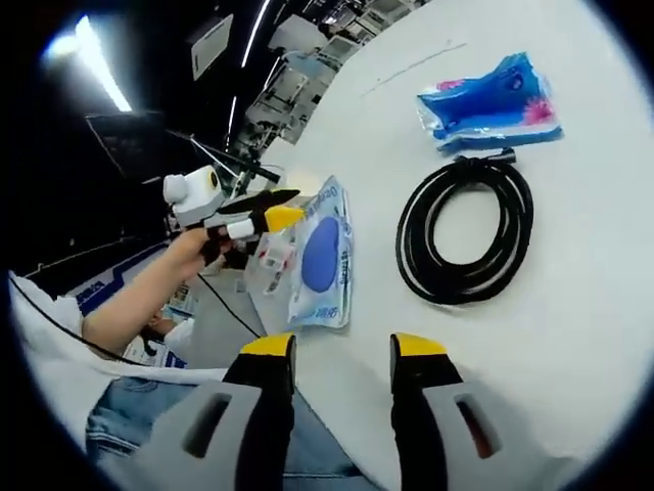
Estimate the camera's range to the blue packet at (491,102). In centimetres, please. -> Somewhere near 12.5 centimetres.
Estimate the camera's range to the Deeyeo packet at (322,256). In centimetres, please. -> Somewhere near 28.5 centimetres.
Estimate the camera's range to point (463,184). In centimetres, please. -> Somewhere near 14.8 centimetres.
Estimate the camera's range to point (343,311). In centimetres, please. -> Somewhere near 21.6 centimetres.
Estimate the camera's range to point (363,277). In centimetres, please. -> Somewhere near 22.1 centimetres.
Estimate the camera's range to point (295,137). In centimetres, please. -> Somewhere near 448.2 centimetres.
